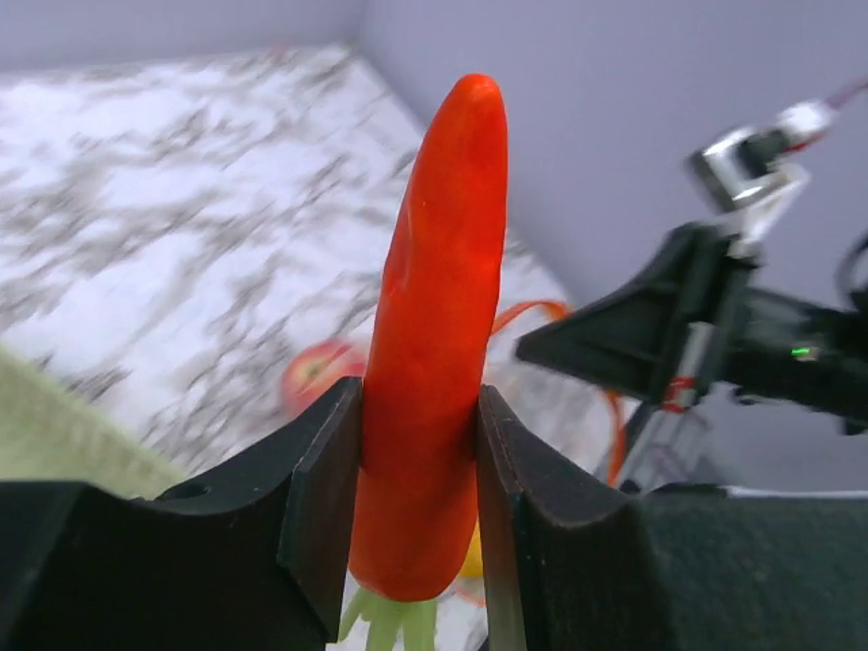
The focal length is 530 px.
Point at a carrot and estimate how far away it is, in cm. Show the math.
Pixel: (414, 521)
Edge pixels: (404, 601), (456, 84)
Apparent size = sqrt((456 - 404)^2 + (601 - 84)^2) = 520 px
Actual size: about 13.1 cm
Distance = focal length * actual size / apparent size = 530 * 13.1 / 520 = 13.4 cm
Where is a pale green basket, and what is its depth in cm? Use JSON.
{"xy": [56, 437], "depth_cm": 39.0}
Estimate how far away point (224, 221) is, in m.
0.56
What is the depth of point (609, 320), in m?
0.30
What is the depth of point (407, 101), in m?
0.84
